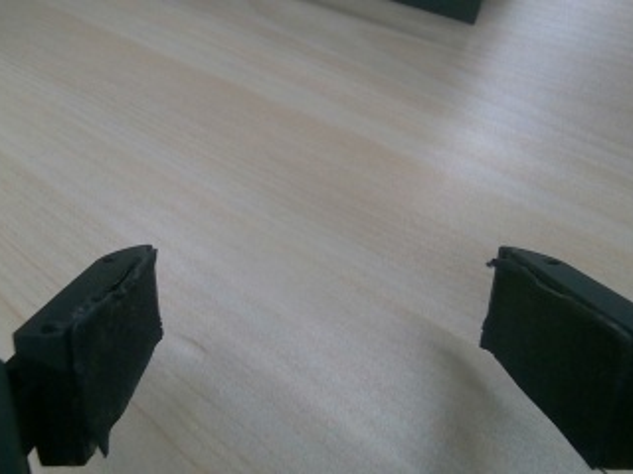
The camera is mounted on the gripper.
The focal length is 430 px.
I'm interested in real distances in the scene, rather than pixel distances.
The spot at pixel (x=337, y=119) and the spot at pixel (x=531, y=76) sit about 3.5 inches from each other.
Looking at the spot at pixel (x=355, y=62) and the spot at pixel (x=54, y=259), the camera sits closer to the spot at pixel (x=54, y=259).
The z-distance from the camera to the spot at pixel (x=394, y=318) is 4.8 inches.
